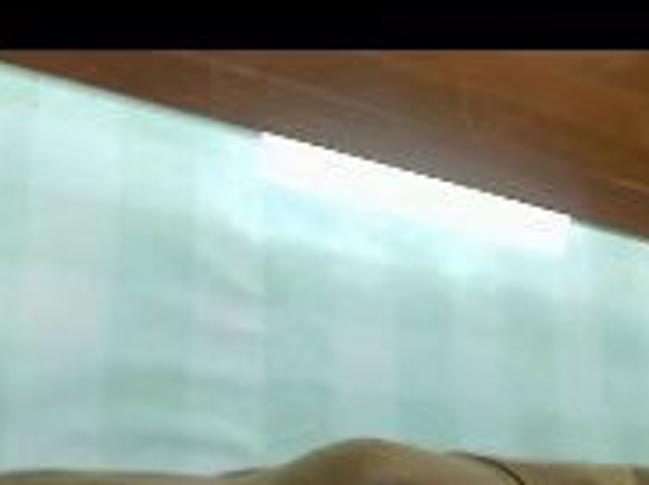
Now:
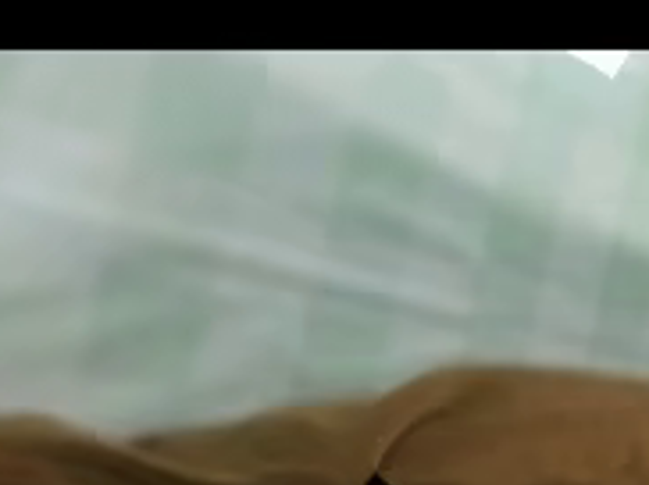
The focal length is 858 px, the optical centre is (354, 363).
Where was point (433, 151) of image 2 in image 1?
[193, 362]
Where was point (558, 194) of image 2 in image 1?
[331, 371]
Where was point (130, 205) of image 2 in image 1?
out of view
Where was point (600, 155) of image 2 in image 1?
[367, 330]
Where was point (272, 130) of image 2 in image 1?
[31, 378]
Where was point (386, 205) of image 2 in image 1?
[156, 415]
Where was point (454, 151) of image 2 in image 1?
[214, 358]
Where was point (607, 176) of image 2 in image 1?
[380, 346]
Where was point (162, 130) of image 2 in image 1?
out of view
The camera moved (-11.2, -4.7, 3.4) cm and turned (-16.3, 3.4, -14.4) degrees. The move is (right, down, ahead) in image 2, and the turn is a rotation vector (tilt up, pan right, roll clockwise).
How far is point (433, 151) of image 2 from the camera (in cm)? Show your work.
Match in image 1: (193, 362)
Lens distortion: small
With the camera's turn undone = (193, 362) rotated by (16.3, -3.4, 14.4) degrees = (168, 62)
Shift in x = 168 - 433 = -265 px
Pixels from centre = 168 - 354 = -186 px
Depth = (focal length * move right - pixels from centre * move ahead) / shift = (858 * (-11.2) - (-186) * 3.4) / (-265) = (-9609.6 - (-632.4)) / (-265) = -8977.2 / (-265) = 33.9 cm
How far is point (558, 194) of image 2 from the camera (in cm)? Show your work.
Match in image 1: (331, 371)
Lens distortion: small
With the camera's turn undone = (331, 371) rotated by (16.3, -3.4, 14.4) degrees = (308, 110)
Shift in x = 308 - 558 = -250 px
Pixels from centre = 308 - 354 = -46 px
Depth = (focal length * move right - pixels from centre * move ahead) / shift = (858 * (-11.2) - (-46) * 3.4) / (-250) = (-9609.6 - (-156.4)) / (-250) = -9453.2 / (-250) = 37.8 cm
